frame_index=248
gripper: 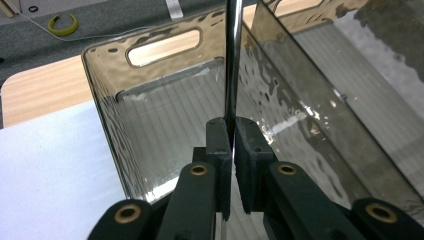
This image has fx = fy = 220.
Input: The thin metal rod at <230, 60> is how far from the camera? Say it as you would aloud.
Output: Nine centimetres
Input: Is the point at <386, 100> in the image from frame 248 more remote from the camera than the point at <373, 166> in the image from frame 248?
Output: Yes
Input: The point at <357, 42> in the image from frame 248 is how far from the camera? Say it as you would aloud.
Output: Thirty-one centimetres
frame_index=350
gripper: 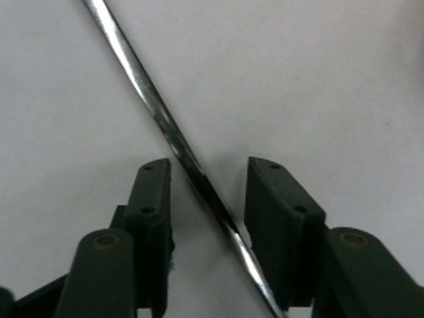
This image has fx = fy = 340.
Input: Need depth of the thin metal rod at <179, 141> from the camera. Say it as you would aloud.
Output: Eleven centimetres
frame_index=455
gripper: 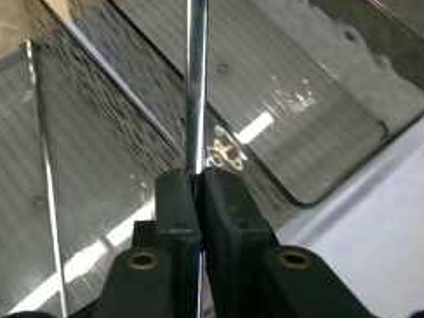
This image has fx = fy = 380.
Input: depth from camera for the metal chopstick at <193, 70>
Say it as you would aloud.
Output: Ten centimetres
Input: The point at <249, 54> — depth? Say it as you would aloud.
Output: Thirty-four centimetres
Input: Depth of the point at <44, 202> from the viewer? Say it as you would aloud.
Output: Twenty-five centimetres
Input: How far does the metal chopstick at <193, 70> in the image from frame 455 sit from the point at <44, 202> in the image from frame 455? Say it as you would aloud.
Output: Twenty centimetres
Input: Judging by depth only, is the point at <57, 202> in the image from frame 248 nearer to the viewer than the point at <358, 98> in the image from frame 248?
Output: Yes
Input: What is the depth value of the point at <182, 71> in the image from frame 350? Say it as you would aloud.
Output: Eleven centimetres
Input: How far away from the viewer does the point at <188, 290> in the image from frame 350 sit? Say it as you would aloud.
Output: Eleven centimetres
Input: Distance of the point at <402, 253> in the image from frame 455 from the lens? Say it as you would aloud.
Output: Twenty-nine centimetres
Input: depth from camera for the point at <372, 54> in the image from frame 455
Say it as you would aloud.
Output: Thirty centimetres
